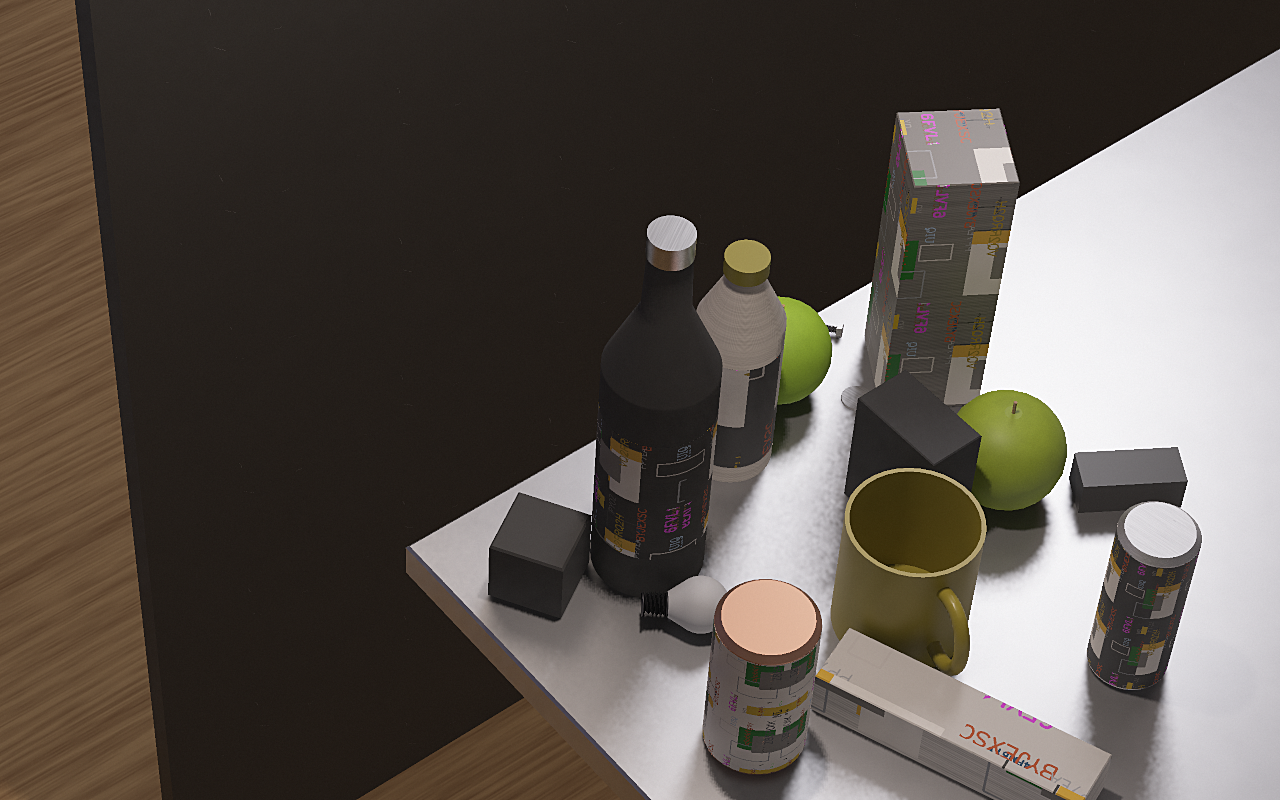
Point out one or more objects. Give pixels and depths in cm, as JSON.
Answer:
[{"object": "mug", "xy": [910, 540], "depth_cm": 211.7}, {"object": "can", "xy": [761, 676], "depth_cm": 194.1}]

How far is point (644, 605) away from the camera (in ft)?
6.82

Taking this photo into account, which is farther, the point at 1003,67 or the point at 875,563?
the point at 1003,67

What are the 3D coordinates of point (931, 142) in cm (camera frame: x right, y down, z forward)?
(19.1, -16.8, 210.1)

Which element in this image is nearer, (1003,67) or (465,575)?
(465,575)

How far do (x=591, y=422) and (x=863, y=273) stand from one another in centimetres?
32.5

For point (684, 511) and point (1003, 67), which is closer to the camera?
point (684, 511)

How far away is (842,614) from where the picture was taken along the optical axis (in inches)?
81.77

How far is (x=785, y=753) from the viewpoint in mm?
2008

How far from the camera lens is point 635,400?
1.98 metres

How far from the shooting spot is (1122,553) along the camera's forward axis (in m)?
1.99

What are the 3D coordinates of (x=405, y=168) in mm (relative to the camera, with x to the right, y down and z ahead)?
(-179, -176, 2448)

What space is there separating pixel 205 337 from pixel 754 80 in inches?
21.51

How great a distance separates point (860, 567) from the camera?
2.03 metres

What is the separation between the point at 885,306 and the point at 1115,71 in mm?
966

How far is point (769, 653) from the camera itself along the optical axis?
1932mm

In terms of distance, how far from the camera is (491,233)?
8.446 ft

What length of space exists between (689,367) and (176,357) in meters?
0.58
